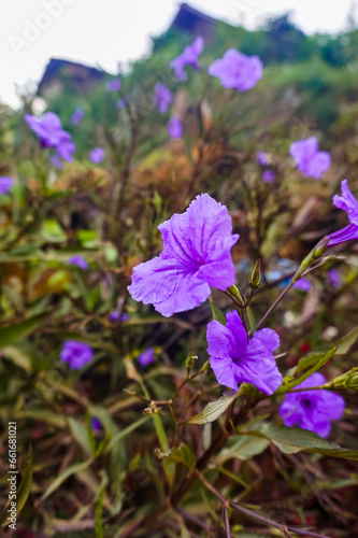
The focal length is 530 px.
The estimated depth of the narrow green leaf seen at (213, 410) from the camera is 9 inches.
